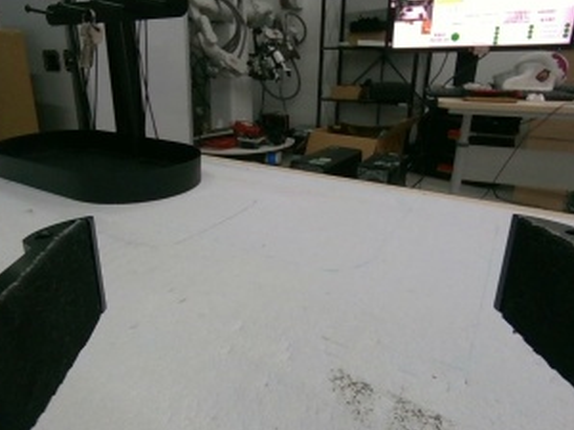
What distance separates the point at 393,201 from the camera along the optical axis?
0.41 meters

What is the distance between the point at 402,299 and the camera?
248 mm

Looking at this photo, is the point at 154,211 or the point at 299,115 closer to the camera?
the point at 154,211

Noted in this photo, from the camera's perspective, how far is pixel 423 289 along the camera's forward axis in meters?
0.26

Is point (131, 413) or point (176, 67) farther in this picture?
point (176, 67)

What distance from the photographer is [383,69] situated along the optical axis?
10.160 ft

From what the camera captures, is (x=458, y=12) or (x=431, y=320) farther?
(x=458, y=12)

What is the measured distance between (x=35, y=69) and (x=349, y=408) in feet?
8.34

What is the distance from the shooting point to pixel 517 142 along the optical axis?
2080 mm

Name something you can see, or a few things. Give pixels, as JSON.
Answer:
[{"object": "tray", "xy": [90, 169]}]

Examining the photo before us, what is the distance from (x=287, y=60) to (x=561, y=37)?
2158mm

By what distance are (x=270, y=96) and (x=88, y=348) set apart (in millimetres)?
3554

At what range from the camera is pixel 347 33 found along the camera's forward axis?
3.19 m

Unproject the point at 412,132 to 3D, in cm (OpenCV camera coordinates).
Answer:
(84.5, -55.9, 290.2)

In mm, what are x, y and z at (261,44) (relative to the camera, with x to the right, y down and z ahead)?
(-197, -1274, 3102)

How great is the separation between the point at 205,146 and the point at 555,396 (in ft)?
9.68

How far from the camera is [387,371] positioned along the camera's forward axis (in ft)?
0.62

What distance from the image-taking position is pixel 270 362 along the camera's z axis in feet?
0.63
